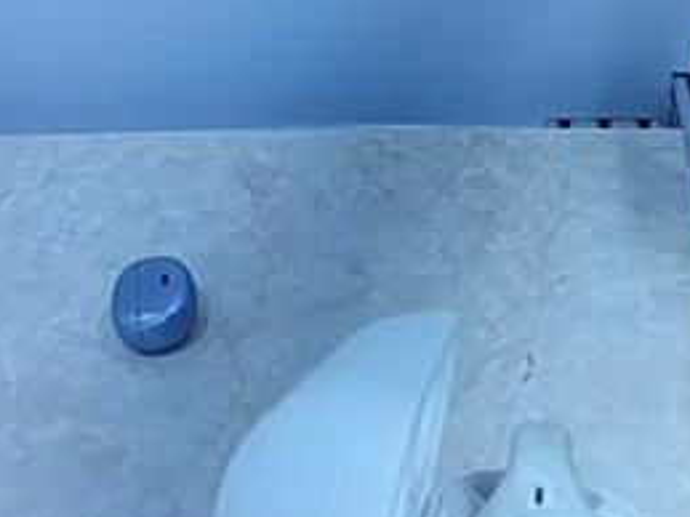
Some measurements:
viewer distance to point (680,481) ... 37.9 centimetres
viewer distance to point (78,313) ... 53.9 centimetres
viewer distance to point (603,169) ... 59.1 centimetres
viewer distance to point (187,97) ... 78.7 centimetres
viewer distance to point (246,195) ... 62.3 centimetres
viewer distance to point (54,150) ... 71.6 centimetres
